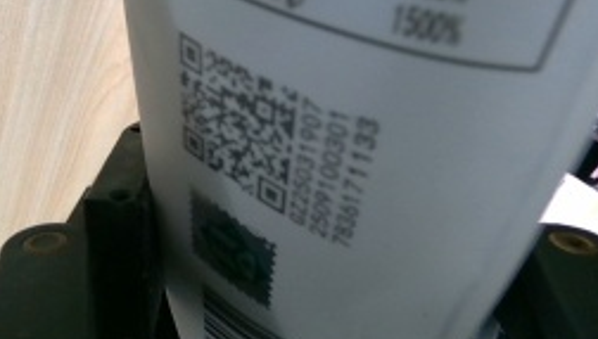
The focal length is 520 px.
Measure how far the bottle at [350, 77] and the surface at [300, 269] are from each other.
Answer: 30 mm
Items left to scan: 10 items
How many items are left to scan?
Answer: There are 10 items left to scan.
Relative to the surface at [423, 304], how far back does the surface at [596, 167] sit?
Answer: 1882 mm
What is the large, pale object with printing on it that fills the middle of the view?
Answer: It appears to be a white container, such as a bottle, with printed markings.
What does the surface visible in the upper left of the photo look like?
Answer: Light wood grain
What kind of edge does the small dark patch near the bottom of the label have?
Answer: The small dark patch has a jagged, zigzag edge.
